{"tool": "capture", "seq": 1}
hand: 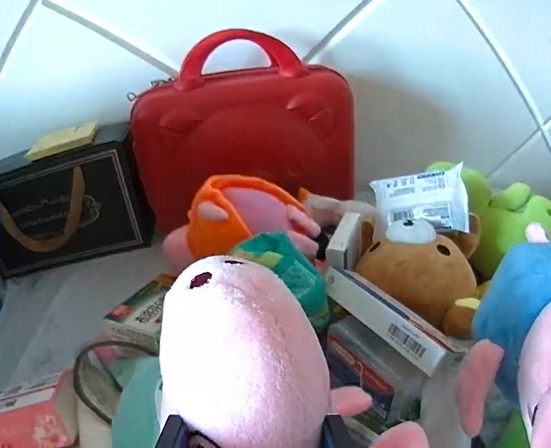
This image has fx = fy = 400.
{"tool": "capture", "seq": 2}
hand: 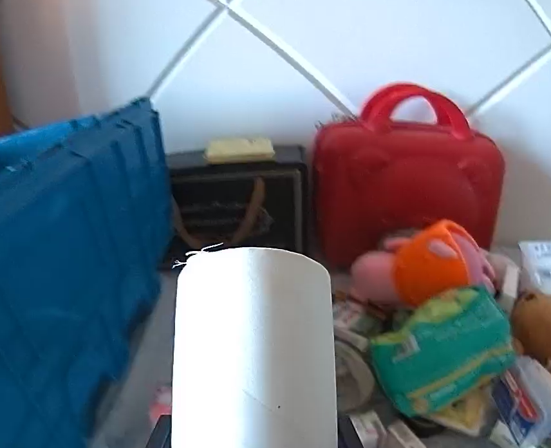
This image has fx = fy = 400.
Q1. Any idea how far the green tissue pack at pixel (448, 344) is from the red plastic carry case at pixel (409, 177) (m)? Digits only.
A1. 0.269

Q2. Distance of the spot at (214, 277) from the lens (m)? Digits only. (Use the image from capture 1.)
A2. 0.119

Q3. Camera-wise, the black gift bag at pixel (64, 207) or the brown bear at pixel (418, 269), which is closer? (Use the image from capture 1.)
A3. brown bear

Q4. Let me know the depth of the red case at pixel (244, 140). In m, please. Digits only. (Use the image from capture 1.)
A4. 0.486

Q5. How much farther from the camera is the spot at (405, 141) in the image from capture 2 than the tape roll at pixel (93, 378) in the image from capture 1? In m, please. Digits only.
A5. 0.216

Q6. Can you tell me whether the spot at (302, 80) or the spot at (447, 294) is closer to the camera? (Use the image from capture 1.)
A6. spot at (447, 294)

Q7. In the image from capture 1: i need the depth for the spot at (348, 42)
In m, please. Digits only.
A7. 0.594

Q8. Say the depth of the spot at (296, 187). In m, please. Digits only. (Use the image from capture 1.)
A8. 0.523

